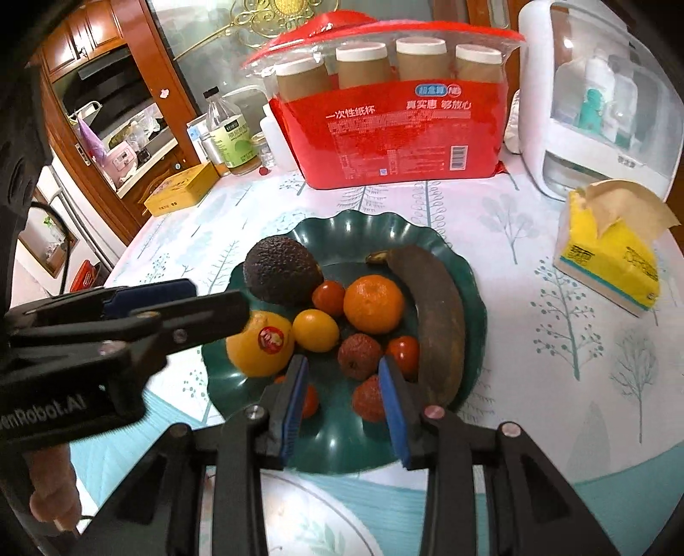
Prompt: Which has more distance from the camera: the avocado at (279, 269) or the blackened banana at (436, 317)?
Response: avocado

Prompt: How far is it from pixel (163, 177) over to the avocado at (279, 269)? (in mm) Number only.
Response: 1460

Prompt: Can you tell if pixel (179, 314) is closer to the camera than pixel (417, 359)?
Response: Yes

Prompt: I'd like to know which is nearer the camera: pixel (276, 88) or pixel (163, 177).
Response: pixel (276, 88)

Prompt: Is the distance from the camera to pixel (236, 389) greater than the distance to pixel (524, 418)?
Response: Yes

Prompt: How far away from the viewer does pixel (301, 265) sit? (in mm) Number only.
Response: 207

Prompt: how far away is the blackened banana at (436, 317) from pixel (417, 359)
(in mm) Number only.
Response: 31

